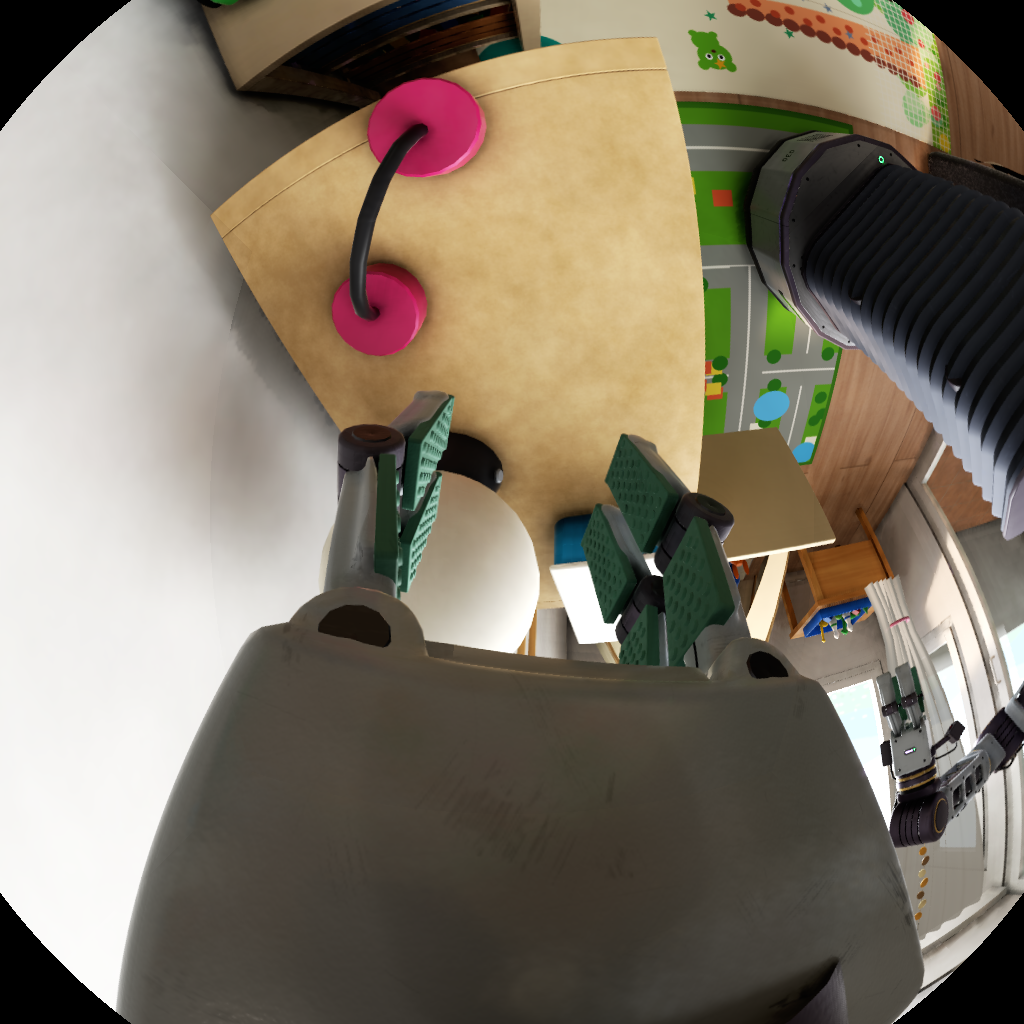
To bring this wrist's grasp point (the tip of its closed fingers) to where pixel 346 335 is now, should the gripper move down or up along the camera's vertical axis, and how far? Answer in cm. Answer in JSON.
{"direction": "up", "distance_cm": 14.8}

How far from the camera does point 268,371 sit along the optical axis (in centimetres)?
37.8

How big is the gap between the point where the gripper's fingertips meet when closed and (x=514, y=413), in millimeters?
272

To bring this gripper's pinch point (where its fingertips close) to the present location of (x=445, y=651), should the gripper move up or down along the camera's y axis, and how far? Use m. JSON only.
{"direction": "down", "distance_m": 0.022}

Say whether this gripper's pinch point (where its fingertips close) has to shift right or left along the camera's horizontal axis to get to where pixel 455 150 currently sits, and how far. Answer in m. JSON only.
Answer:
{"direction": "left", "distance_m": 0.042}

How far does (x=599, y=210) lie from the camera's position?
0.223m

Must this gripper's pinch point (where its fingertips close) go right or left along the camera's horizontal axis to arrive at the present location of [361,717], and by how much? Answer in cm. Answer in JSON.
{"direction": "left", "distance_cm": 1.7}

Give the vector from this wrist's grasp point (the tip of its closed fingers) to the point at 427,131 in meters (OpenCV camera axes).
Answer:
(-0.060, -0.245, 0.031)

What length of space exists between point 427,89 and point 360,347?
222mm

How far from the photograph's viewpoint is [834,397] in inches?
41.76

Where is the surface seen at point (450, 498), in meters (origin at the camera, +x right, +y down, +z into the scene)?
(-0.047, -0.010, 0.294)

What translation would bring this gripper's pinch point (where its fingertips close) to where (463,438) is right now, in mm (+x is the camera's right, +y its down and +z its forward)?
(-56, -73, 276)

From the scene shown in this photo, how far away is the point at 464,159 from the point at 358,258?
106mm

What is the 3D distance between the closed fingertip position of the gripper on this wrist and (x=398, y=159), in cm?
21.6

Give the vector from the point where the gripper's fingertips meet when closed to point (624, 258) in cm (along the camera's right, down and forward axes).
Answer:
(8.5, -19.7, 12.3)

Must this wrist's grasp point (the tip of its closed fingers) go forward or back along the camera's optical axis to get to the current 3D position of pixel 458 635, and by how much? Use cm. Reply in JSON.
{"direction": "forward", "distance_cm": 13.5}

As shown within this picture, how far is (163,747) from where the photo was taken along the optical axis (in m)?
0.184

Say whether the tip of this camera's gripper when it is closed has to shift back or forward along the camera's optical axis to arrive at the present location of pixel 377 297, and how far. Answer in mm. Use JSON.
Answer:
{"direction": "forward", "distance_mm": 133}

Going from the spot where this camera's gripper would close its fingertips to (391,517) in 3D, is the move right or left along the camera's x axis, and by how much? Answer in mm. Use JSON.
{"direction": "left", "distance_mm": 24}
